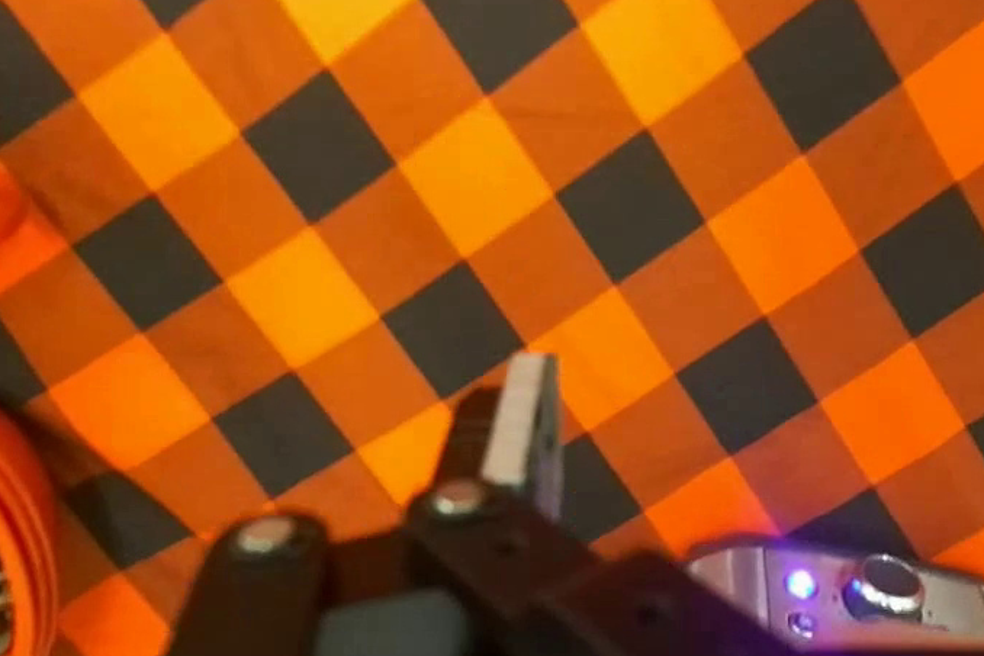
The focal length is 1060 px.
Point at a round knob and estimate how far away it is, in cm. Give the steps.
Location: (881, 588)
Opposite edges: (846, 587), (923, 587)
Span in the image = 923 − 846 = 77 px
True span ≈ 2.7 cm
Distance from the camera = focal length × true span / span in the image = 1060 × 2.7 / 77 = 37.2 cm
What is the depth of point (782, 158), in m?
0.37
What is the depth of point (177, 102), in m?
0.37
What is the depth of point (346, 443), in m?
0.41
